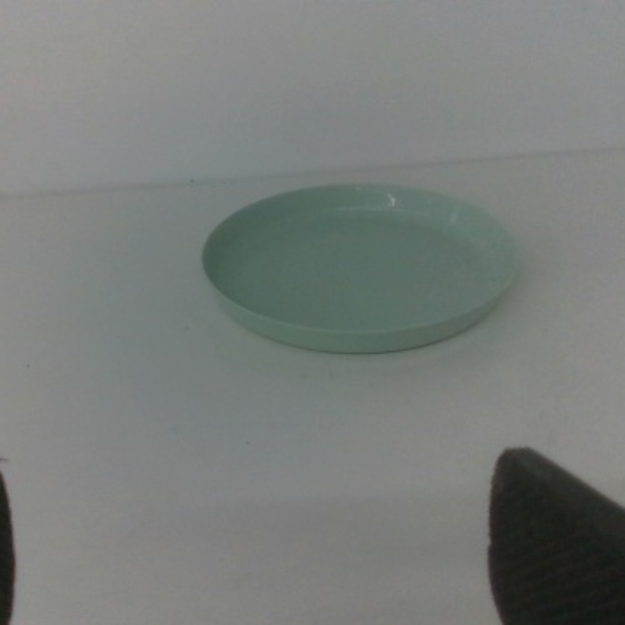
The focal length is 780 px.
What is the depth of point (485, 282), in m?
0.46
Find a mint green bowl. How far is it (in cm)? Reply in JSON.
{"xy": [363, 266], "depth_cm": 48.2}
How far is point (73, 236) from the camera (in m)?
0.56
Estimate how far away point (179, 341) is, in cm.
43.0
